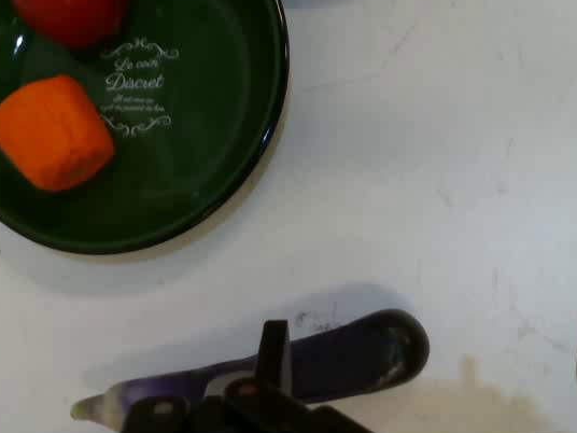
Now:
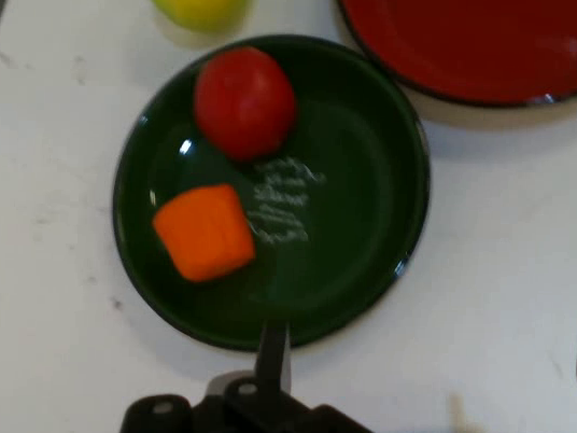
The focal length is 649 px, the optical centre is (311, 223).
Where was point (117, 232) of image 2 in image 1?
out of view
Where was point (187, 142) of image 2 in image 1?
[21, 38]
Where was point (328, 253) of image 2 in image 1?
[196, 136]
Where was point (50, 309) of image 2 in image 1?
out of view
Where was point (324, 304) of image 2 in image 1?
[200, 190]
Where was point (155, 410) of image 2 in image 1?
on the gripper
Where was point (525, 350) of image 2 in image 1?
[411, 197]
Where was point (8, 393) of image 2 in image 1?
out of view
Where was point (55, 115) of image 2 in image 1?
out of view
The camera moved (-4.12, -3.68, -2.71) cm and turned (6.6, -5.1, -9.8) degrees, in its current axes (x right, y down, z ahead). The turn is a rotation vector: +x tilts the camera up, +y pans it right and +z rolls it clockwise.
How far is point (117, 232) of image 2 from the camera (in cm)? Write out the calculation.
Match in image 1: out of view, so can't triangulate
Estimated depth ≈ 46.0 cm
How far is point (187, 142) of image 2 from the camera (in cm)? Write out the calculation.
Match in image 1: (21, 38)
Lens distortion: small
Corrected for the turn = (21, 38) rotated by (-6.6, 5.1, 9.8) degrees = (122, 82)
Shift in x = 122 - 187 = -65 px
Pixels from centre = 122 - 311 = -189 px
Depth = (focal length · move right - pixels from centre · move ahead) / shift = (649 · (-4.12) - (-189) · (-2.71)) / (-65) = (-2673.88 - 512.19) / (-65) = -3186.07 / (-65) = 49.0 cm
